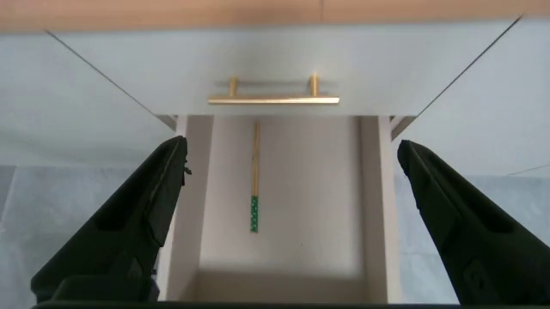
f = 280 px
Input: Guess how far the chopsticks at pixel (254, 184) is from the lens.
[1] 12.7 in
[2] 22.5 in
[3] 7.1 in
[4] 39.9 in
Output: 2
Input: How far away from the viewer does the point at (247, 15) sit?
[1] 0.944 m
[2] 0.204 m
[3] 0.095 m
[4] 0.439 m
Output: 2
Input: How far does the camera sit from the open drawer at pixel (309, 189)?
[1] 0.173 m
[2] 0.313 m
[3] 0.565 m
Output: 3
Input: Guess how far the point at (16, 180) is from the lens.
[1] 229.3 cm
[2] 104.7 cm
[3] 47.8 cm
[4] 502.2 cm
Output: 2
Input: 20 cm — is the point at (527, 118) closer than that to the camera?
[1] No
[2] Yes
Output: 1
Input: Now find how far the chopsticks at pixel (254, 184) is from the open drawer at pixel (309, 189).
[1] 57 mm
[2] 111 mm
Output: 2
